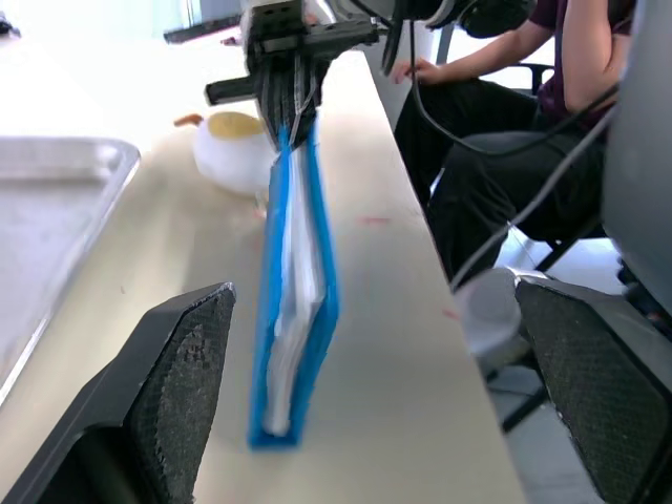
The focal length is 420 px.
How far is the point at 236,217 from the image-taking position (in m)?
0.29

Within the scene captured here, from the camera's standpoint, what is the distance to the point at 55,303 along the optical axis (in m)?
0.22

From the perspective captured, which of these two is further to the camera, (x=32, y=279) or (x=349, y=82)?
(x=349, y=82)

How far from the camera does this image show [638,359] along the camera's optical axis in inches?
2.48

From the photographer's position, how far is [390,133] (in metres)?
0.42

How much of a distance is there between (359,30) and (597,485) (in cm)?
24.4

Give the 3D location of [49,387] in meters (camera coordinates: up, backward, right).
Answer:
(-0.062, -0.183, -0.131)

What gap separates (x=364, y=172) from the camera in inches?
13.98

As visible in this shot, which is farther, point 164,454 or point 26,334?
point 26,334

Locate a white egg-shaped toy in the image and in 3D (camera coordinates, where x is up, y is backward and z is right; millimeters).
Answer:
[233,152], at (70, -291, -75)

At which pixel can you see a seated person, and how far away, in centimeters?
(501,55), 94.0 centimeters

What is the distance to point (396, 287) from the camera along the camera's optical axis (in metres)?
0.25

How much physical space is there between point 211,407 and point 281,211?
0.10 meters

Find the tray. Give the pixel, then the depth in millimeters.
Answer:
(92, 168), 327 millimeters

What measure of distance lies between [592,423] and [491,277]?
15.49 inches

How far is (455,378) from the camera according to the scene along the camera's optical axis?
0.654 feet

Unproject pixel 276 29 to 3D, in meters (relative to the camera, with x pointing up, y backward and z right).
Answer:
(0.130, -0.238, -0.036)

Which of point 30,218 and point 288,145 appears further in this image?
point 30,218

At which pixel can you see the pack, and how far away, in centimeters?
(295, 286), 13.7 centimeters

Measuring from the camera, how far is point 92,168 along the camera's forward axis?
12.87 inches

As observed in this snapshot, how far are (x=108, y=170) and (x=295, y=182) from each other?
0.705 feet
